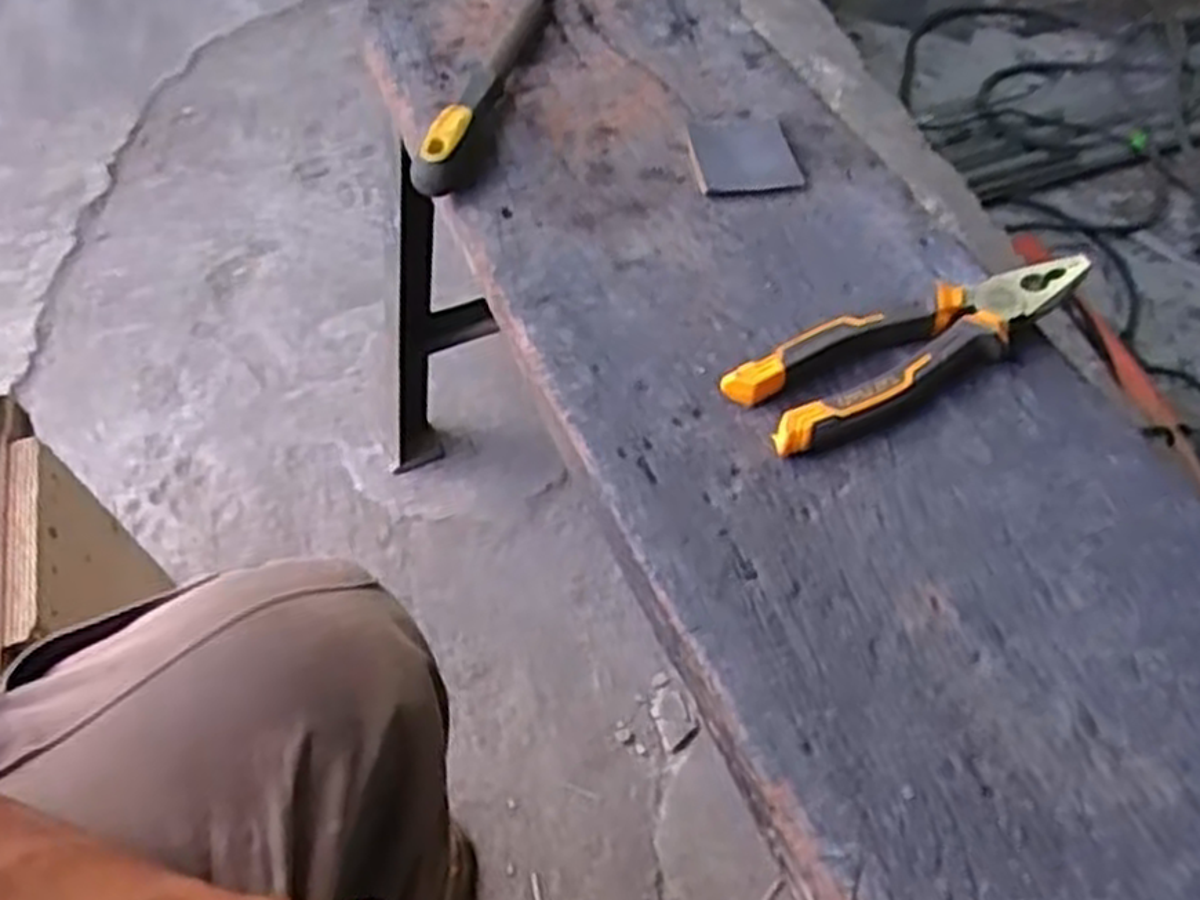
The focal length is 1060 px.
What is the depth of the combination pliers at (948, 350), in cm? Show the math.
Edge pixels: (775, 428), (1090, 263)
True size across the view ≈ 17.5 cm
Size in pixels = √((1090 - 775)² + (428 - 263)²) = 356 px
Depth = focal length × true size / size in pixels = 1060 × 17.5 / 356 = 52.1 cm
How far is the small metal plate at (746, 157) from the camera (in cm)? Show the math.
Edge pixels: (691, 160), (792, 153)
True size across the view ≈ 6.1 cm
Size in pixels = √((792 - 691)² + (160 - 153)²) = 101 px
Depth = focal length × true size / size in pixels = 1060 × 6.1 / 101 = 64.0 cm
